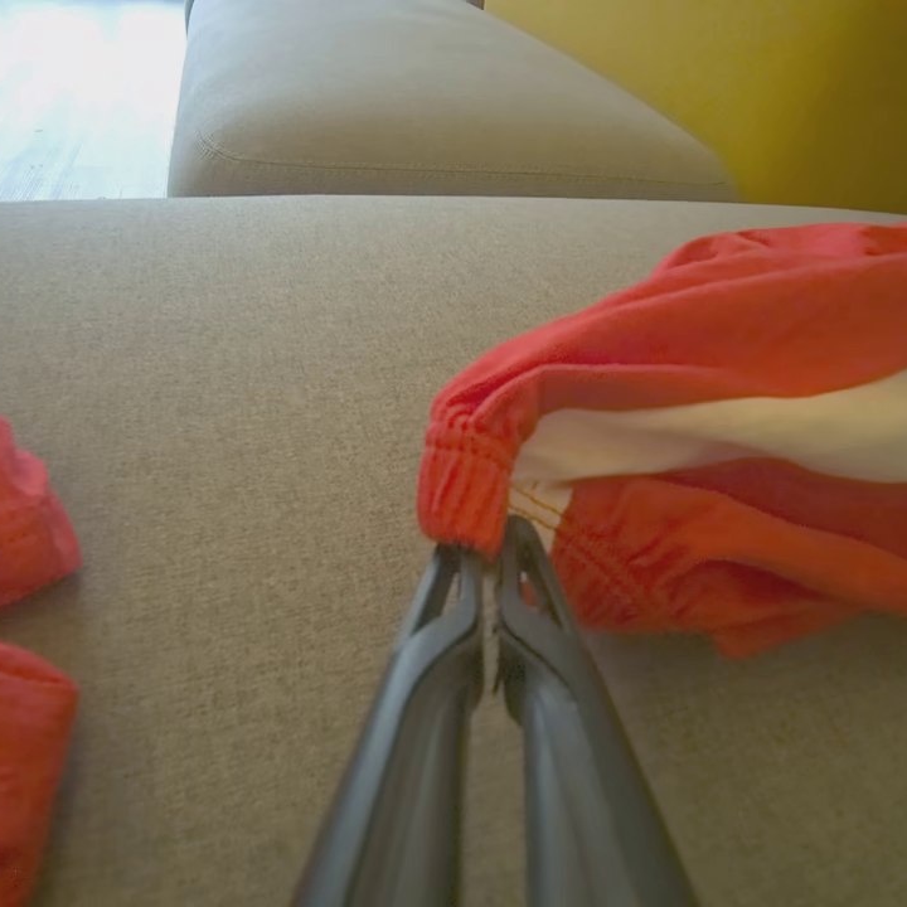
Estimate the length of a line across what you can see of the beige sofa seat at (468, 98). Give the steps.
Real size ≈ 51.4 cm
Edges: (180, 97), (636, 100)
Size in pixels = √((636 - 180)² + (100 - 97)²) = 456 px
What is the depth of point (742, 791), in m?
0.135
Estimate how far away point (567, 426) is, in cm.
10.7
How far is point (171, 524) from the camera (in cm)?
16.1
